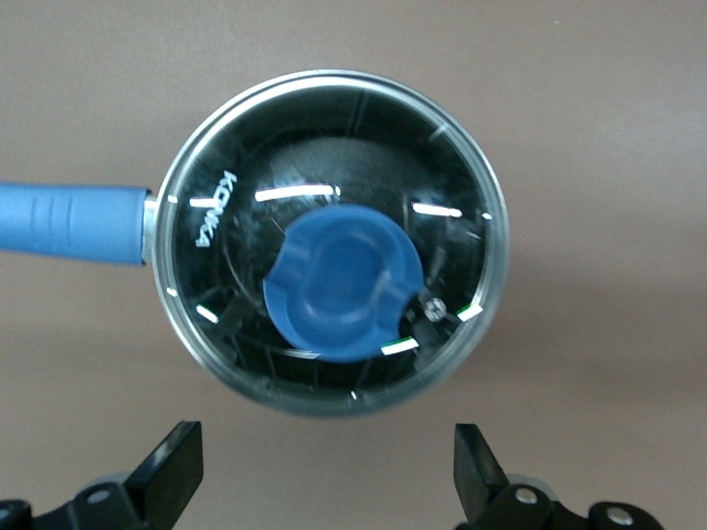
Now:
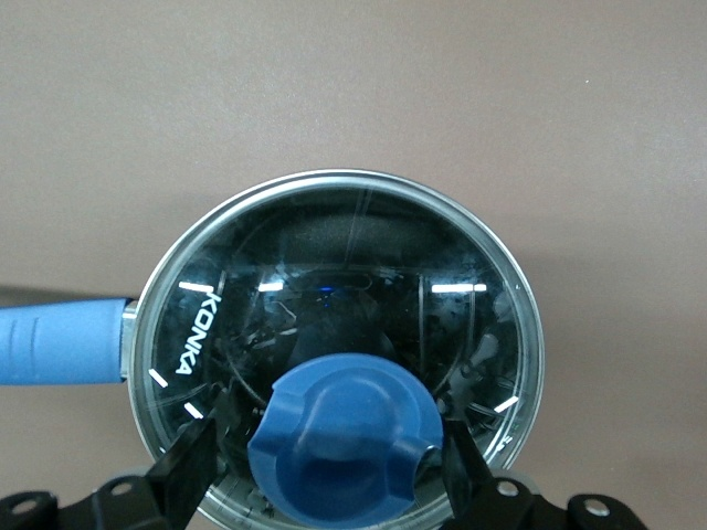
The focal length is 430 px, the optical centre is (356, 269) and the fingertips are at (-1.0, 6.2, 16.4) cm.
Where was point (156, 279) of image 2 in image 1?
[176, 166]
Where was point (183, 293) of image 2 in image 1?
[201, 178]
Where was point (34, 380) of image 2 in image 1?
[69, 253]
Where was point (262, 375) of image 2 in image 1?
[271, 246]
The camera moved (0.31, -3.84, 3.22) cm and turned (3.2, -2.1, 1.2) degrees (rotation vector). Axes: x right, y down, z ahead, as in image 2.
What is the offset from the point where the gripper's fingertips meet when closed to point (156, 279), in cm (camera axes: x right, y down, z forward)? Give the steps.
Match in image 1: (176, 166)
Lens distortion: small
With the camera's turn undone = (176, 166) rotated by (-3.2, 2.1, -1.2) degrees = (194, 196)
Parallax in y = 196 - 279 = -83 px
Pixels from centre = 196 - 269 = -73 px
Depth = (focal length × move down - pixels from centre × move ahead) / parallax = (430 × (-3.84) - (-73) × 3.22) / (-83) = (-1651.2 - (-235.06)) / (-83) = -1416.14 / (-83) = 17.1 cm
Right of the camera = (x - centre x) × depth / focal length = (156 - 356) × 17.1 / 430 = -8.0 cm
Down from the camera = (y - centre y) × depth / focal length = (279 - 269) × 17.1 / 430 = 0.4 cm
Offset = (right, down, depth) - fingertips = (-8.0, 0.4, 17.1) - (-1.0, 6.2, 16.4) = (-7.0, -5.8, 0.7) cm
Between the fingers? no
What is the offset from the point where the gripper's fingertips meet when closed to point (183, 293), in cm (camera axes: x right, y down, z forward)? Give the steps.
Match in image 1: (201, 178)
Lens distortion: small
With the camera's turn undone = (201, 178) rotated by (-3.2, 2.1, -1.2) degrees = (218, 207)
Parallax in y = 207 - 293 = -86 px
Pixels from centre = 207 - 269 = -62 px
Depth = (focal length × move down - pixels from centre × move ahead) / parallax = (430 × (-3.84) - (-62) × 3.22) / (-86) = (-1651.2 - (-199.64)) / (-86) = -1451.56 / (-86) = 16.9 cm
Right of the camera = (x - centre x) × depth / focal length = (183 - 356) × 16.9 / 430 = -6.8 cm
Down from the camera = (y - centre y) × depth / focal length = (293 - 269) × 16.9 / 430 = 0.9 cm
Offset = (right, down, depth) - fingertips = (-6.8, 0.9, 16.9) - (-1.0, 6.2, 16.4) = (-5.8, -5.3, 0.5) cm
Between the fingers? no
